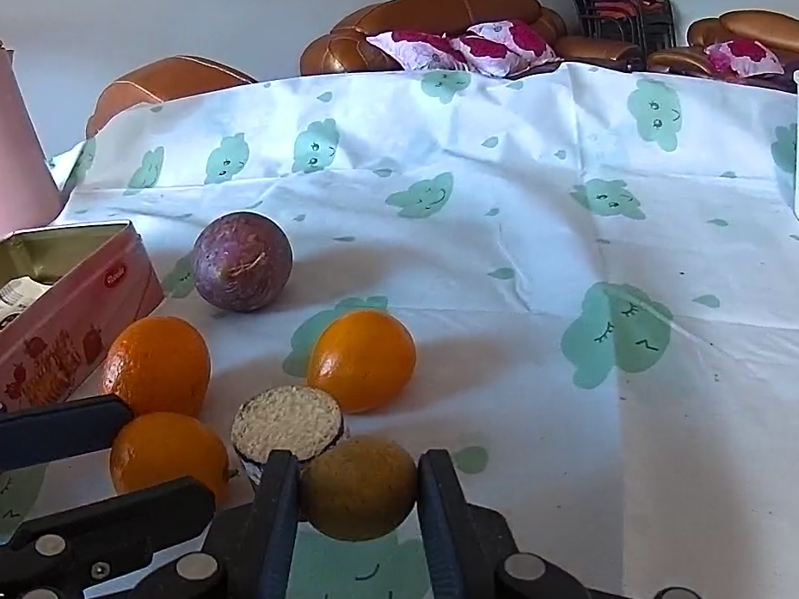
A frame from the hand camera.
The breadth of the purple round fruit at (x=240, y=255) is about 47 millimeters.
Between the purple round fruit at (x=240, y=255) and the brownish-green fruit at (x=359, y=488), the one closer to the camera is the brownish-green fruit.
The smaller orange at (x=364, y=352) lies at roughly 180 millimeters from the camera.
